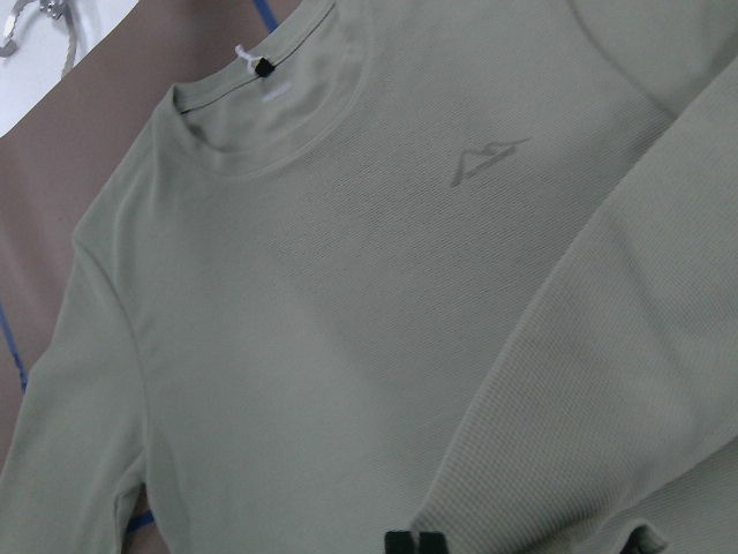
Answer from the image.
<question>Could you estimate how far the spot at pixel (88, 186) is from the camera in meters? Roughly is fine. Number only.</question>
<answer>0.49</answer>
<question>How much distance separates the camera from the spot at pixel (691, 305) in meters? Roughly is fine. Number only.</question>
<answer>0.24</answer>
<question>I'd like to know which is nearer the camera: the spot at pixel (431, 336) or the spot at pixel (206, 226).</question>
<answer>spot at pixel (431, 336)</answer>
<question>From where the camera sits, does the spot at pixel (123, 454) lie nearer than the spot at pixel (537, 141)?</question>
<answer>No</answer>
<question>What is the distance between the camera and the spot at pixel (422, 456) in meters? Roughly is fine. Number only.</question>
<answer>0.37</answer>
